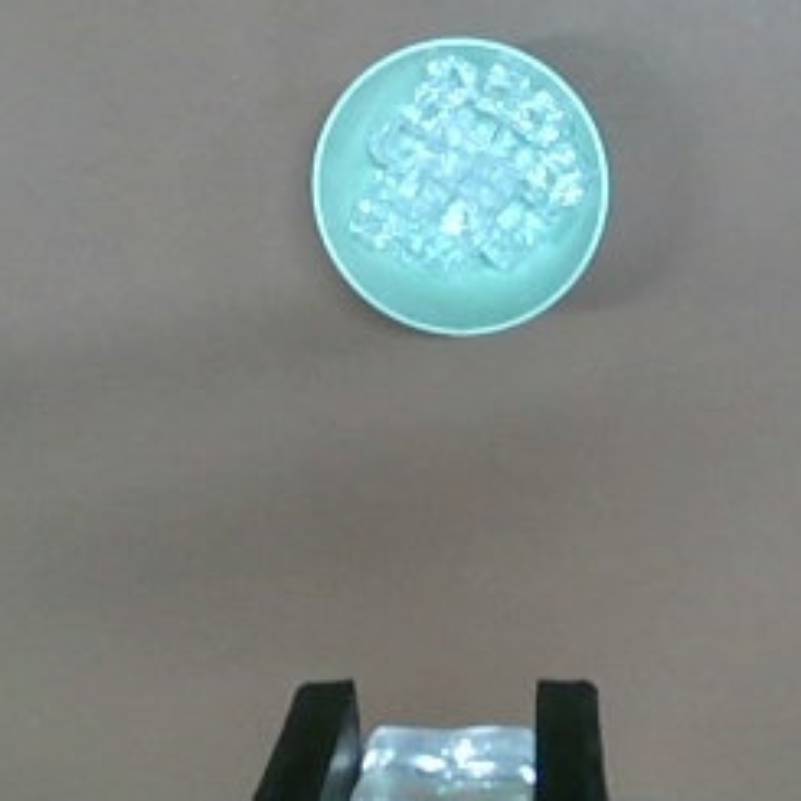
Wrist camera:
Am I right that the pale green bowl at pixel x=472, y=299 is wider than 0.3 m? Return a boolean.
False
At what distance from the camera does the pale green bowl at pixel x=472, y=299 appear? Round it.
Around 60 cm
